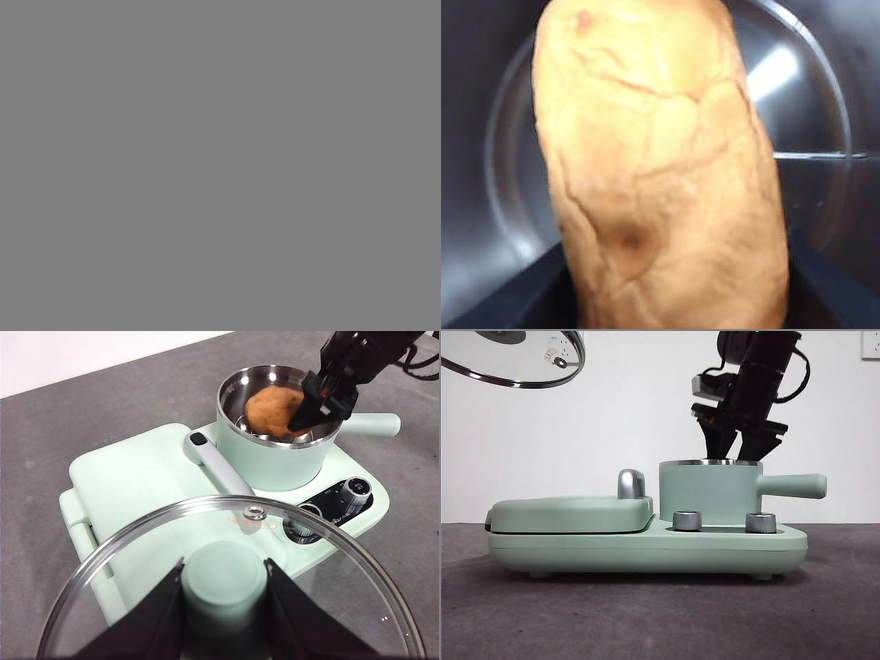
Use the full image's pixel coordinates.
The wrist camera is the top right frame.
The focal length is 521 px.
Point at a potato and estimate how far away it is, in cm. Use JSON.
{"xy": [658, 225], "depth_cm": 8.7}
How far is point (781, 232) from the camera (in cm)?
10.1
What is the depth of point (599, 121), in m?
0.091
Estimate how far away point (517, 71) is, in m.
0.161
